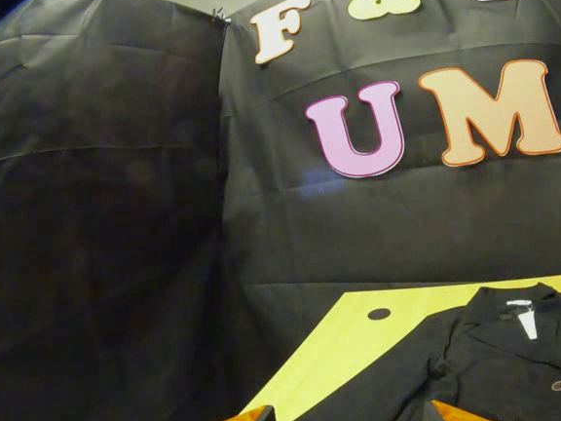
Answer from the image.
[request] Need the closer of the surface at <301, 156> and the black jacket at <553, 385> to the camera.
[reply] the black jacket at <553, 385>
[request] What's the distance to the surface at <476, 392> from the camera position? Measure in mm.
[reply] 250 mm
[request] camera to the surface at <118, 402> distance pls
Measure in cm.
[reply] 51.3 cm
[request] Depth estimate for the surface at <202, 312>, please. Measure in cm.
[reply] 86.0 cm
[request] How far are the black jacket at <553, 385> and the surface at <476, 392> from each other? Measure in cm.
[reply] 10.2 cm
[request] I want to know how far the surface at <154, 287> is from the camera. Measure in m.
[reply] 0.740 m
